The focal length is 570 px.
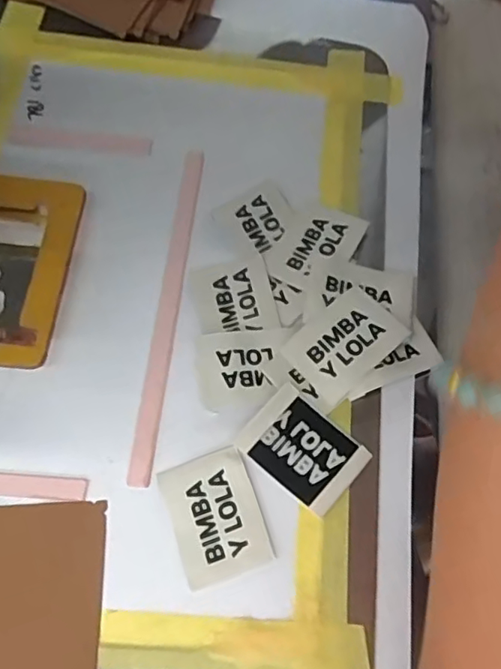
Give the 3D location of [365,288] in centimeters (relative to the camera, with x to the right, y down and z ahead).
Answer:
(6.4, -2.4, 31.1)

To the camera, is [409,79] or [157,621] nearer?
[157,621]

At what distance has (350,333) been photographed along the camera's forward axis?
11.50 inches

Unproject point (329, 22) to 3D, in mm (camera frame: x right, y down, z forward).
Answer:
(58, -217, 416)

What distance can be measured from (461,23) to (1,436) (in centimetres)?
42.1

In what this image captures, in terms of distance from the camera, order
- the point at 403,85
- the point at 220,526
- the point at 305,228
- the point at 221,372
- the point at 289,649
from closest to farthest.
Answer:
the point at 289,649 → the point at 220,526 → the point at 221,372 → the point at 305,228 → the point at 403,85

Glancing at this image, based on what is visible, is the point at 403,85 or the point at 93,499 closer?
the point at 93,499

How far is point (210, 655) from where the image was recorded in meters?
0.242

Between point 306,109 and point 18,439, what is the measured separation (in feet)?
0.850

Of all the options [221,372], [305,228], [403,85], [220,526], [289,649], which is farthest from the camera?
[403,85]

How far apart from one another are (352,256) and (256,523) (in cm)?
15.2

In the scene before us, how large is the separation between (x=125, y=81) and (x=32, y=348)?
7.61 inches

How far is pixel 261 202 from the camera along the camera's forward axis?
0.335 m

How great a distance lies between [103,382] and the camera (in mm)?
302

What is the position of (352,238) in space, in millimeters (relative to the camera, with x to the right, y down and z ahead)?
(59, -54, 324)

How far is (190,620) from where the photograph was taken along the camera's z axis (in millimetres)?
249

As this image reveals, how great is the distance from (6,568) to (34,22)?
334 millimetres

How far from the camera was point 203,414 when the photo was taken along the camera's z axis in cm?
28.8

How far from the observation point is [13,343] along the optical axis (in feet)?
0.946

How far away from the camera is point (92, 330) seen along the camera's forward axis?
312 mm

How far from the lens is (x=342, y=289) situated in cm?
30.7

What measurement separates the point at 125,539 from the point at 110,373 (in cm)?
8.5
